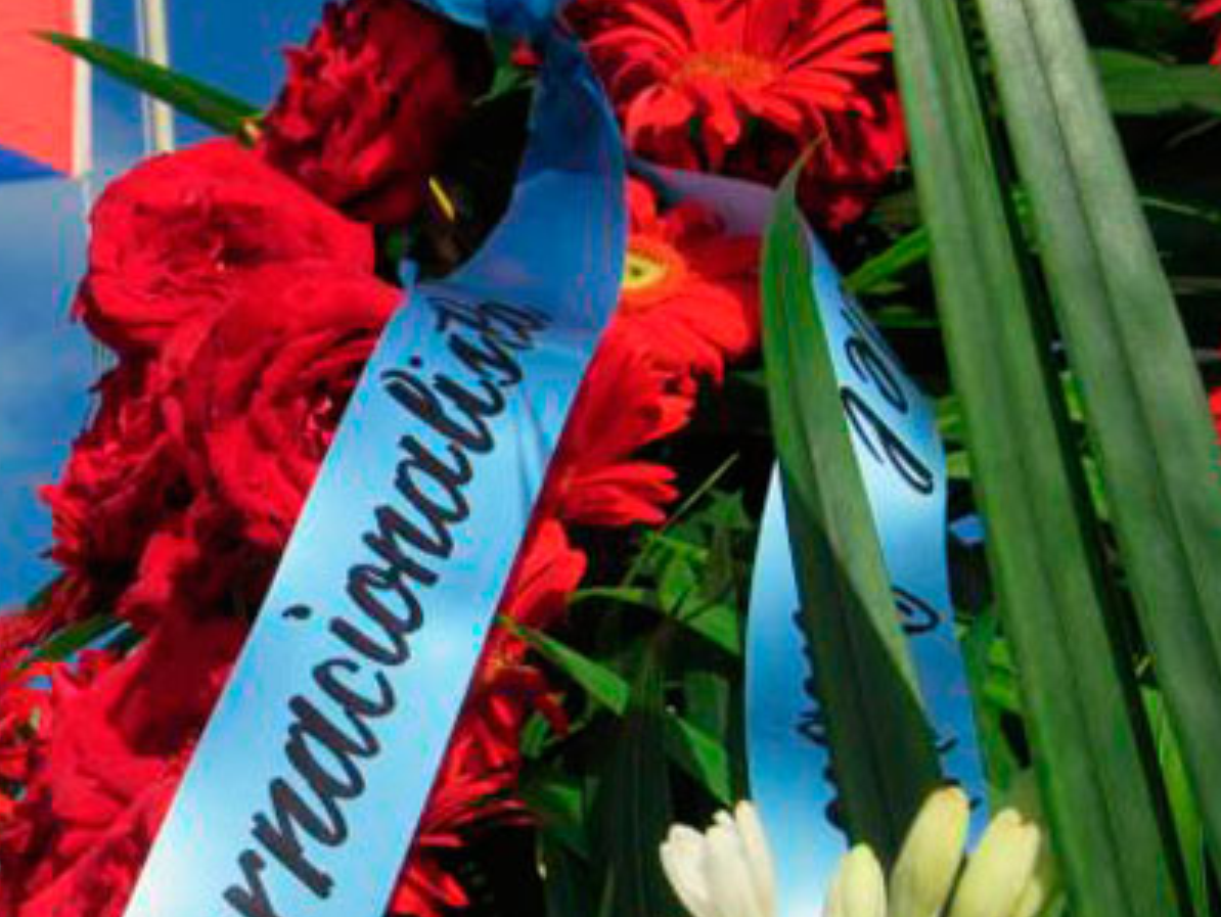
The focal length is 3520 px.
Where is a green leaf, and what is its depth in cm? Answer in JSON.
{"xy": [842, 559], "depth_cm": 90.2}
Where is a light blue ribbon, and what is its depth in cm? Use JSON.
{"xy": [780, 633], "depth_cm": 96.8}
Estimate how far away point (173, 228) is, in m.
1.25
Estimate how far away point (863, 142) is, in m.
1.17
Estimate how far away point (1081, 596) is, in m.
0.82
